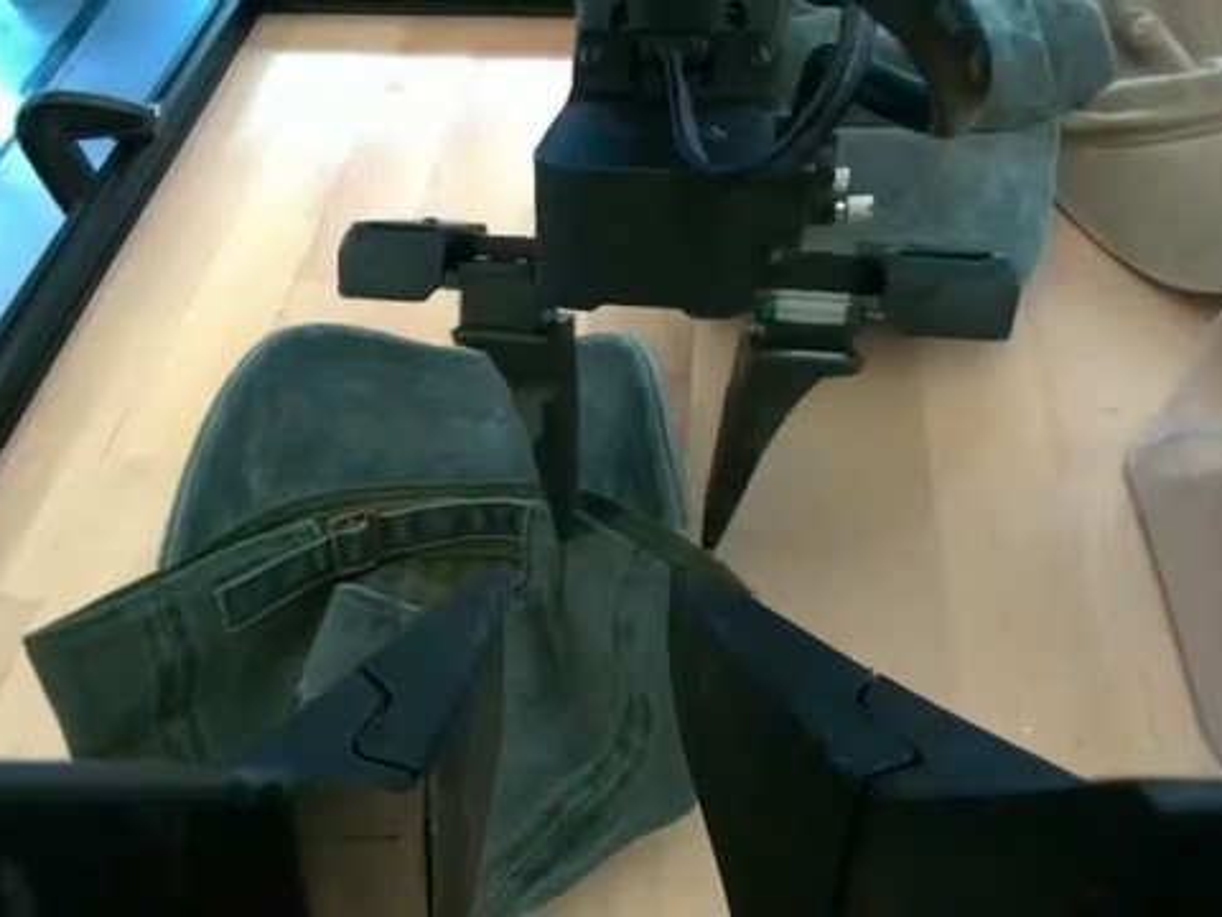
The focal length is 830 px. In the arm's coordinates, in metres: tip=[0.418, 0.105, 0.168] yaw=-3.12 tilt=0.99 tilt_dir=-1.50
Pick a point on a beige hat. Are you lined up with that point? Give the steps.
Beige hat: at (1187, 169)
Where the gripper would land if lowered vertically: (593, 851)
Gap right in the picture: about 0.271 m
Gap up in the picture: about 0.265 m
Picture right, in the arm's axes = (cos(yaw), sin(yaw)) = (cos(-3.12), sin(-3.12)) = (-1.000, -0.022)
Picture up, in the arm's axes = (-sin(yaw), cos(yaw)) = (0.022, -1.000)
Move = gap right * picture right + gap up * picture up = 0.271 * (-1.000, -0.022) + 0.265 * (0.022, -1.000) = (-0.265, -0.271) m
New position = tip + move = (0.418, 0.105) + (-0.265, -0.271) = (0.153, -0.166) m
Length of the move = sqrt((-0.265)^2 + (-0.271)^2) = 0.379 m
Lined up (within 0.02 m)? 0.379 >= 0.02, so no
